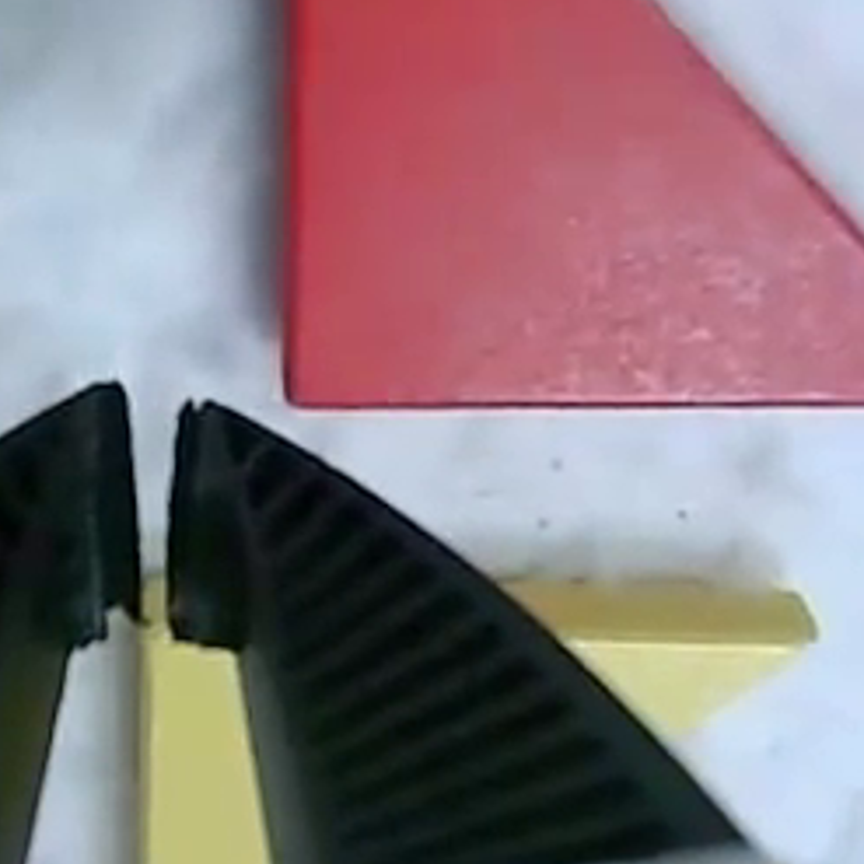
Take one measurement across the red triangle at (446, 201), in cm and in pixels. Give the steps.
Real size ~ 4.4 cm
Edges: (284, 350), (660, 5)
Size in the image = sqrt((660 - 284)**2 + (350 - 5)**2) = 510 px
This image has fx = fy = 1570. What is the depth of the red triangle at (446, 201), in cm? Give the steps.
Distance = focal length * real size / size in the image = 1570 * 4.4 / 510 = 13.5 cm
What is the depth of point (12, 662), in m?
0.103
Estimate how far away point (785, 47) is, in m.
0.141
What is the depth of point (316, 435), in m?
0.157
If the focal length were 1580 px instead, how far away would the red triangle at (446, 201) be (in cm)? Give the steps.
Distance = focal length * real size / size in the image = 1580 * 4.4 / 510 = 13.6 cm
